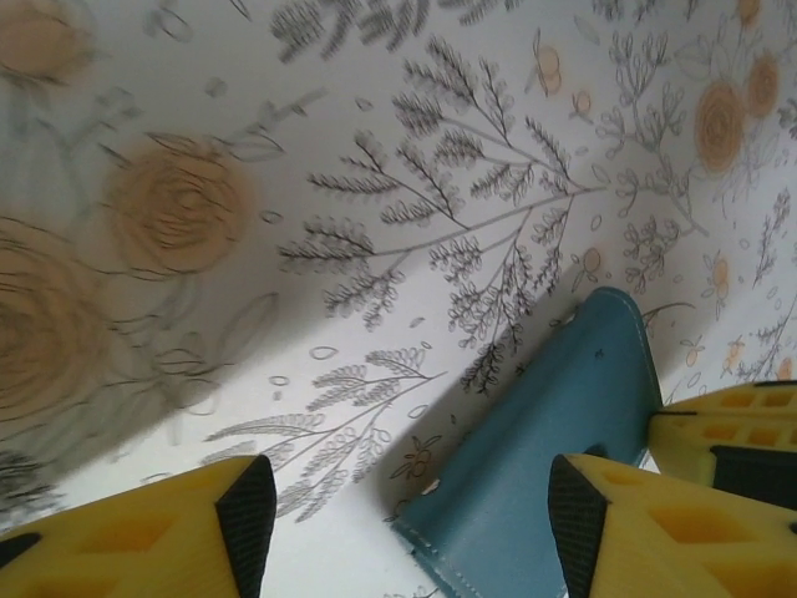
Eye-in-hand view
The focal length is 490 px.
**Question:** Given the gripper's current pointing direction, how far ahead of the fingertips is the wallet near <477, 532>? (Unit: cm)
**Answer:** About 2.3 cm, forward only.

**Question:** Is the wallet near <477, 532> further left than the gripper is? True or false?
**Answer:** false

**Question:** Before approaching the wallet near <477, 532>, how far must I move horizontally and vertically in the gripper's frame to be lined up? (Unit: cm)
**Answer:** Move the gripper 1.9 cm to the right and 4.4 cm down.

